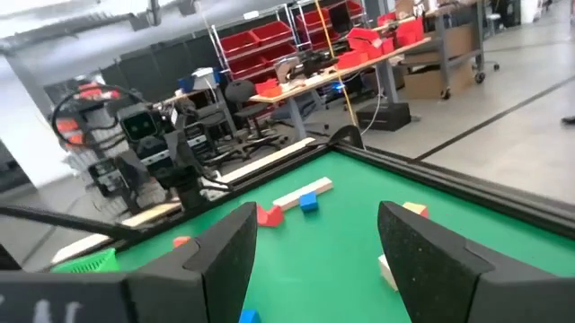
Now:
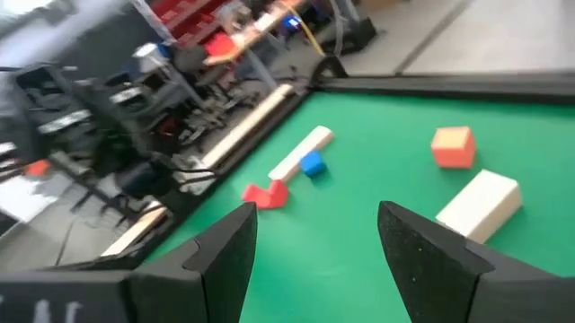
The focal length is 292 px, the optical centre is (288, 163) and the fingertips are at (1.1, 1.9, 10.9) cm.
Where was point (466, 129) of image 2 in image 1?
[424, 206]
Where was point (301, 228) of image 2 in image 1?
[286, 247]
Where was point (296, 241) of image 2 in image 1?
[277, 254]
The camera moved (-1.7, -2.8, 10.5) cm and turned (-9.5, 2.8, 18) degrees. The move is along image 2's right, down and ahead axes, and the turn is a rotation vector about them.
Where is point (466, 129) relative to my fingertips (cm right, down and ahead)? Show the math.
In image 1: (424, 206)
Lens distortion: small
With the camera's turn undone = (424, 206) rotated by (9.5, -2.8, -18) degrees = (406, 117)
Shift in x = 406 − 466 = -60 px
Pixels from centre = 406 − 288 = 118 px
Depth = (focal length × move right − pixels from centre × move ahead) ÷ shift = (292 × (-1.7) − 118 × 10.5) ÷ (-60) = (-496.4 − 1239) ÷ (-60) = -1735.4 ÷ (-60) = 28.9 cm
Right of the camera ≈ 17.8 cm
Down from the camera ≈ -3.4 cm
Offset = (right, down, depth) − fingertips = (17.8, -3.4, 28.9) − (1.1, 1.9, 10.9) = (16.7, -5.3, 18.0) cm
Is that point where the fingertips would close? no
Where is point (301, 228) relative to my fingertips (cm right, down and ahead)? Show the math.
In image 1: (286, 247)
Lens distortion: small
With the camera's turn undone = (286, 247) rotated by (9.5, -2.8, -18) degrees = (290, 196)
Shift in y = 196 − 228 = -32 px
Pixels from centre = 196 − 163 = 33 px
Depth = (focal length × move down − pixels from centre × move ahead) ÷ shift = (292 × (-2.8) − 33 × 10.5) ÷ (-32) = (-817.6 − 346.5) ÷ (-32) = -1164.1 ÷ (-32) = 36.4 cm
Right of the camera = (x − centre x) × depth ÷ focal length = (301 − 288) × 36.4 ÷ 292 = 1.6 cm
Down from the camera = (y − centre y) × depth ÷ focal length = (228 − 163) × 36.4 ÷ 292 = 8.1 cm
Offset = (right, down, depth) − fingertips = (1.6, 8.1, 36.4) − (1.1, 1.9, 10.9) = (0.5, 6.2, 25.5) cm
Is that point where the fingertips would close? no
